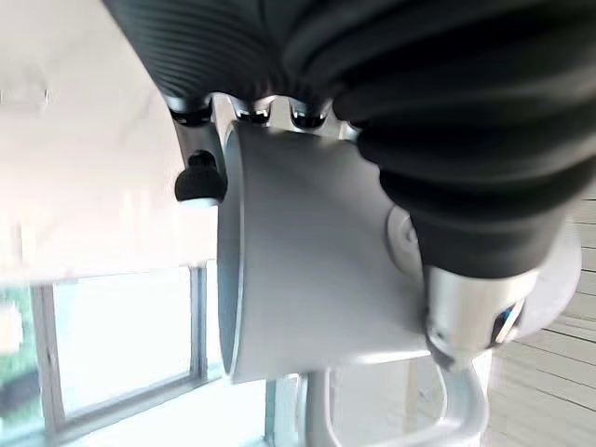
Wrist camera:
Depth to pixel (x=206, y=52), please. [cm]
6.7 centimetres
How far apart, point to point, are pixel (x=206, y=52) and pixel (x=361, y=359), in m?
0.097 metres
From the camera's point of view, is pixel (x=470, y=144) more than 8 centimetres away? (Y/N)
N
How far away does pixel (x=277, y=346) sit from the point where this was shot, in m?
0.085 metres
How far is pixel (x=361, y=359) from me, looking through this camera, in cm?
9.5 centimetres
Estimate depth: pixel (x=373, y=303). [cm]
8.7 centimetres
